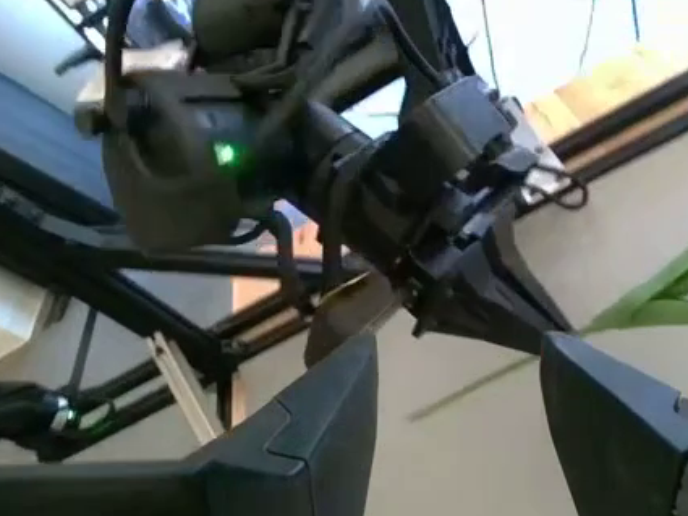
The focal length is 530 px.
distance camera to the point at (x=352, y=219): 26.2 cm.
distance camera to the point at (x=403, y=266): 25.0 cm.
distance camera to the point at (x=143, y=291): 55.0 cm.
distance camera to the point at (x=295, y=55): 24.8 cm.
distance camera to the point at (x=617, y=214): 46.7 cm.
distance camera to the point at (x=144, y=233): 23.4 cm.
